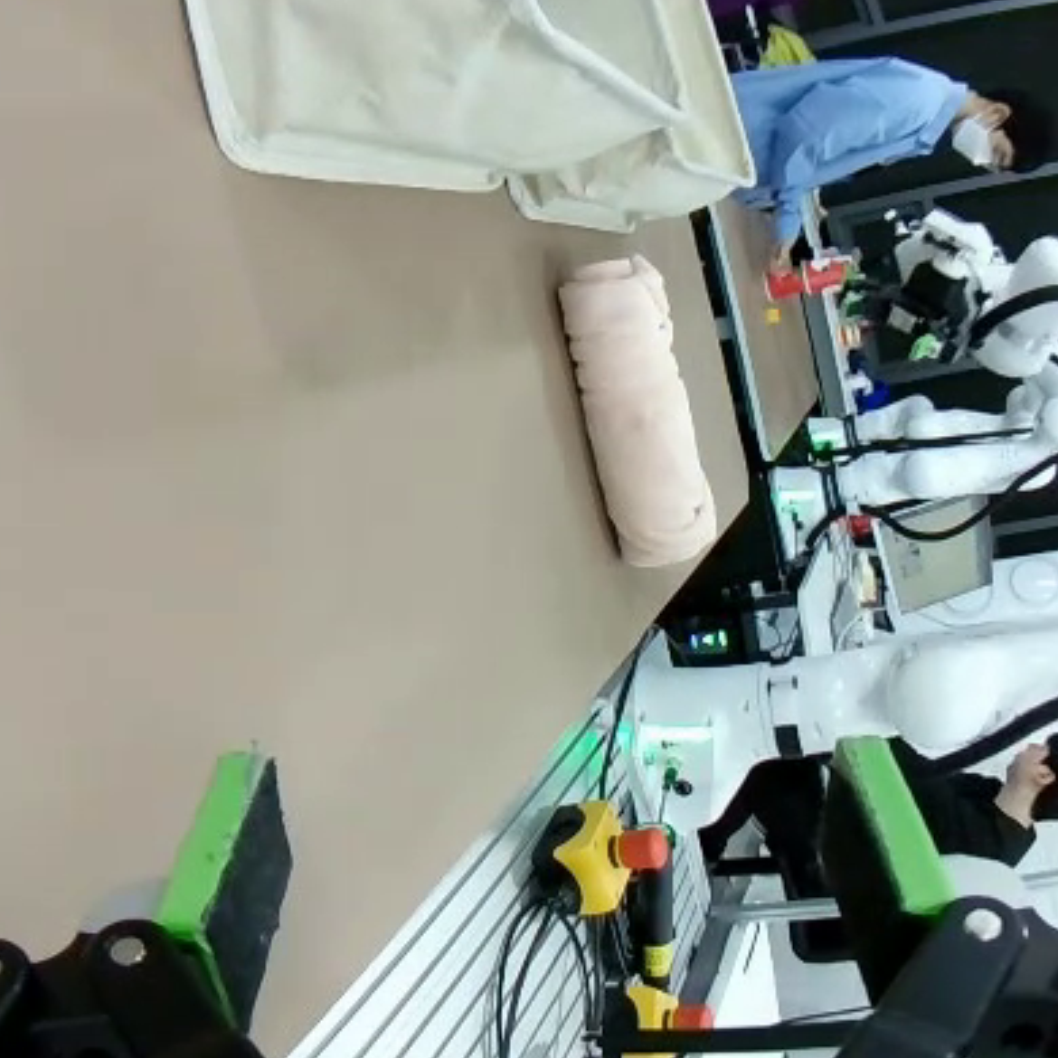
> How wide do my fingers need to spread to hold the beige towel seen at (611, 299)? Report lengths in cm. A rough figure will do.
7 cm
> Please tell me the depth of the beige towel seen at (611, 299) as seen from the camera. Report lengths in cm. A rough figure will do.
65 cm
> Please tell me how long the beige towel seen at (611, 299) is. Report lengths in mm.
213 mm
